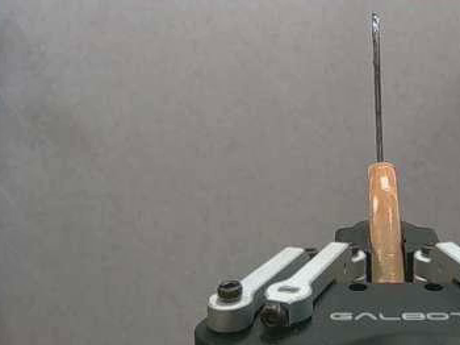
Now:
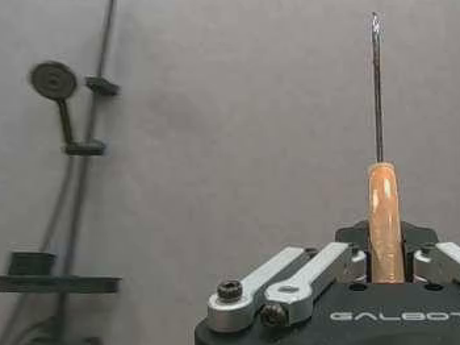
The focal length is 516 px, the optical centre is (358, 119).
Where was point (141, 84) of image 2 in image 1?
[19, 95]
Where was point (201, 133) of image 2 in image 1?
[83, 147]
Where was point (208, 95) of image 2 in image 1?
[92, 109]
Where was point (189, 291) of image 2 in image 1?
[64, 303]
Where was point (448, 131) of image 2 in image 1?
[323, 152]
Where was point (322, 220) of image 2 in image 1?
[205, 235]
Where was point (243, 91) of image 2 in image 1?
[129, 107]
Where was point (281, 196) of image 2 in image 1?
[163, 210]
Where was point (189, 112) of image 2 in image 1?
[72, 125]
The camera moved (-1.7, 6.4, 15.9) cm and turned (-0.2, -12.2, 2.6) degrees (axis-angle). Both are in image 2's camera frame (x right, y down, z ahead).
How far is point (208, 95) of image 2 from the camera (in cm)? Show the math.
Match in image 1: (92, 109)
Lens distortion: small
Without the rotation = (92, 109) rotated by (0.2, 12.2, -2.6) degrees = (219, 117)
Disparity in y = 117 − 95 = 22 px
Pixels from centre = 117 − 119 = -2 px
Depth = (focal length × move down − pixels from centre × move ahead) / disparity = (516 × 6.4 − (-2) × 15.9) / 22 = (3302.4 − (-31.8)) / 22 = 3334.2 / 22 = 151.6 cm
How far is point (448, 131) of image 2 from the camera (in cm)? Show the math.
Match in image 1: (323, 152)
Lens distortion: small
Without the rotation = (323, 152) rotated by (0.2, 12.2, -2.6) degrees = (435, 150)
Disparity in y = 150 − 131 = 19 px
Pixels from centre = 150 − 119 = 31 px
Depth = (focal length × move down − pixels from centre × move ahead) / disparity = (516 × 6.4 − 31 × 15.9) / 19 = (3302.4 − 492.9) / 19 = 2809.5 / 19 = 147.9 cm
